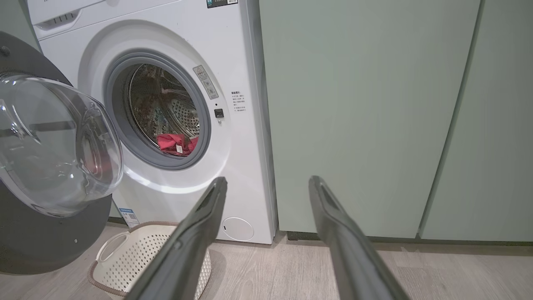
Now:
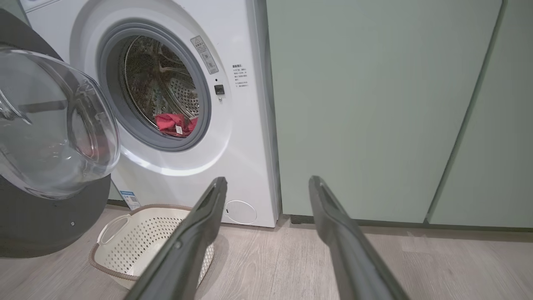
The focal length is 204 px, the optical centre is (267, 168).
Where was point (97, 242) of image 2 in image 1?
[96, 260]
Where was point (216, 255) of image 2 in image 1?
[213, 272]
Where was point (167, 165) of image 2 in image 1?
[167, 183]
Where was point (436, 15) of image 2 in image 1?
[414, 48]
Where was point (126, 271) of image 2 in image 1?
[123, 289]
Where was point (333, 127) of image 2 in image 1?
[325, 147]
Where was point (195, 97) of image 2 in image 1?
[194, 117]
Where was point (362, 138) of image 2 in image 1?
[352, 157]
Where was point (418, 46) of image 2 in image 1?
[400, 76]
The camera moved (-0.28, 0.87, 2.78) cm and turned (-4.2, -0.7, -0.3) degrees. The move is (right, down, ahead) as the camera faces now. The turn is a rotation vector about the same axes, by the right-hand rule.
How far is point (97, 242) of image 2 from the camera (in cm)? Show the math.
Match in image 1: (96, 260)
Lens distortion: too large to triangulate
Depth ≈ 56.3 cm
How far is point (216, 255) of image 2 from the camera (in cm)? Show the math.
Match in image 1: (213, 272)
Lens distortion: small
Without the rotation = (213, 272) rotated by (4.2, 0.7, 0.3) degrees = (217, 253)
Parallax in y = 253 − 255 = -2 px, too small to triangulate
Depth ≈ 68.1 cm
